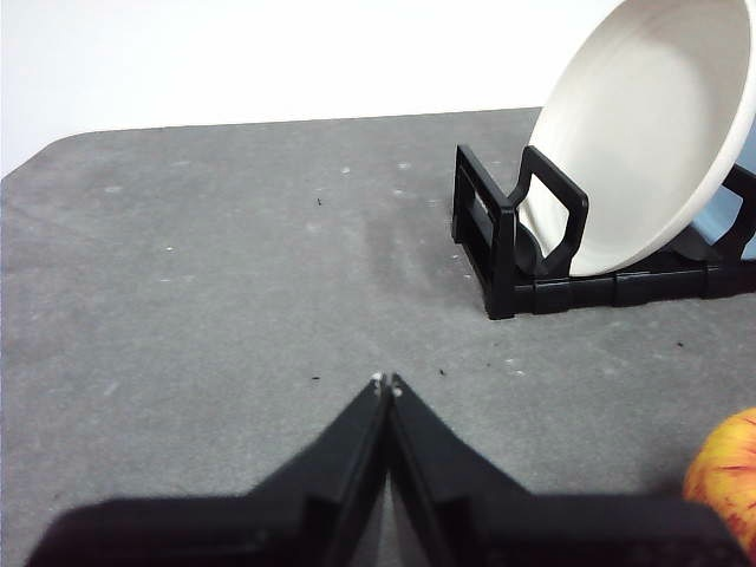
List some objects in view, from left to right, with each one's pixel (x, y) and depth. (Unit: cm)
1. black dish rack: [514, 277]; 34.5 cm
2. white plate: [655, 110]; 36.0 cm
3. light blue plate: [719, 215]; 41.7 cm
4. red yellow apple: [722, 476]; 18.3 cm

